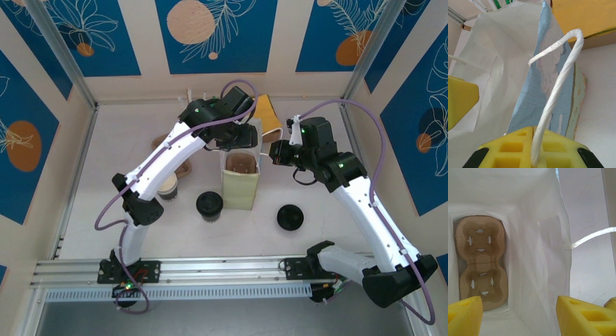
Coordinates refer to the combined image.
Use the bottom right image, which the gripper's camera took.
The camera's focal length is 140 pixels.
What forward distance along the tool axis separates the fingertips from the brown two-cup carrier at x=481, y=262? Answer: approximately 20.0 cm
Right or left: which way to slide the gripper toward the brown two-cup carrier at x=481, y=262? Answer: left
